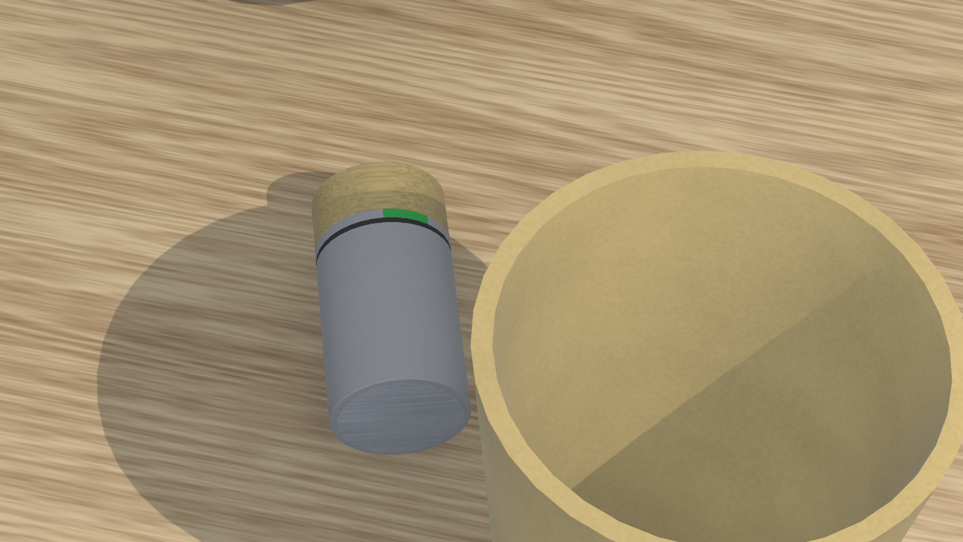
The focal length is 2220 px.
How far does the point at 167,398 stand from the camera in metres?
0.42

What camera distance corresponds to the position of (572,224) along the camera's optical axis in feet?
1.06

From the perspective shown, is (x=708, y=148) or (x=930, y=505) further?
(x=708, y=148)

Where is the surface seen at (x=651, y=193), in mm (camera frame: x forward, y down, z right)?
(328, -11, 25)

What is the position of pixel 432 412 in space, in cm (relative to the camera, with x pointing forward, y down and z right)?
(40.4, 2.6, -0.9)

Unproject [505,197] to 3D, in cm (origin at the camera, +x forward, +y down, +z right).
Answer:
(45.2, -1.5, 0.5)

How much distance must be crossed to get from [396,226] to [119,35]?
0.311 ft

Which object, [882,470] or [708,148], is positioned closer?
[882,470]

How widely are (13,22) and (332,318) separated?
11.5 centimetres

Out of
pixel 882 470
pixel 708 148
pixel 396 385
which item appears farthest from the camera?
pixel 708 148

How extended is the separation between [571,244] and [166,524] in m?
0.12

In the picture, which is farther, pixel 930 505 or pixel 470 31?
pixel 470 31

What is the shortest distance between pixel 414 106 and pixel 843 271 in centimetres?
15.5

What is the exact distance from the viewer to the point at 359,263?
410mm

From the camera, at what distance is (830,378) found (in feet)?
1.13

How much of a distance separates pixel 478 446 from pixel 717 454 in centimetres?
5.9

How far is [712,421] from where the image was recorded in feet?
1.21

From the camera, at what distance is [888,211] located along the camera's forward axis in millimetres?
454

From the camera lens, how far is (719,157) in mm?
326

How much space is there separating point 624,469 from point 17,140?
15.4 centimetres

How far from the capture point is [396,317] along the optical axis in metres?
0.40

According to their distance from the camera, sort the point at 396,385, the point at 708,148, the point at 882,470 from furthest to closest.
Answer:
the point at 708,148
the point at 396,385
the point at 882,470

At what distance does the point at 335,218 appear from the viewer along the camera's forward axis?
41.9 centimetres
